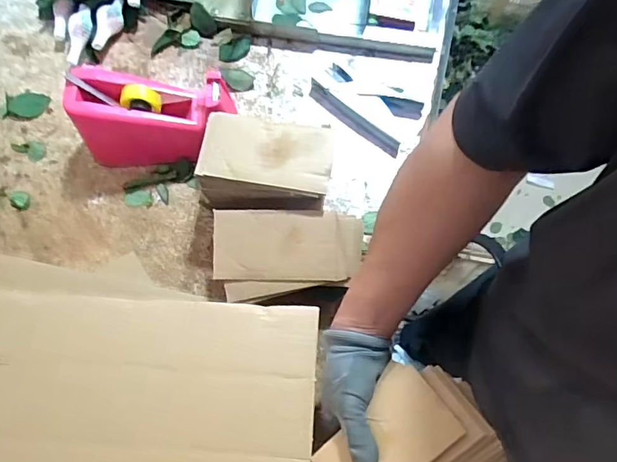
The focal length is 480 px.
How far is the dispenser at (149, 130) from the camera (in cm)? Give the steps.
Edge pixels: (62, 105), (237, 112)
True size ≈ 22.4 cm
Size in pixels = √((237 - 62)² + (112 - 105)²) = 175 px
Depth = focal length × true size / size in pixels = 480 × 22.4 / 175 = 61.4 cm
